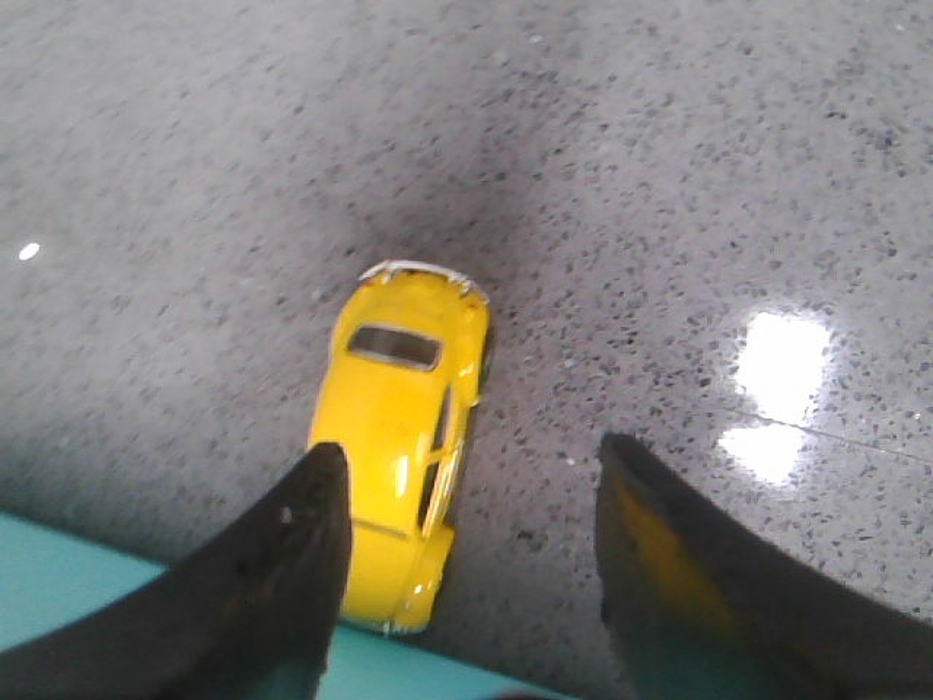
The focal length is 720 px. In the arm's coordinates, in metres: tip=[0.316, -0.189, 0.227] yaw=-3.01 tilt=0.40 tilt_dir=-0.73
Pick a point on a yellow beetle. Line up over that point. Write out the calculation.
Yellow beetle: pixel (413, 331)
Where the gripper would land: (550, 413)
Error right in the image ≈ -0.035 m
Error up in the image ≈ 0.025 m
Image right, in the arm's axes = (cos(yaw), sin(yaw)) = (cos(-3.01), sin(-3.01)) = (-0.991, -0.131)
Image up, in the arm's axes = (-sin(yaw), cos(yaw)) = (0.131, -0.991)
Move = error right * image right + error up * image up = -0.035 * (-0.991, -0.131) + 0.025 * (0.131, -0.991) = (0.038, -0.020) m
Target = tip + move = (0.316, -0.189) + (0.038, -0.020) = (0.354, -0.209) m
Length of the move = sqrt(0.038^2 + (-0.020)^2) = 0.043 m
Lined up to begin with (within 0.02 m)? 0.043 >= 0.02, so no
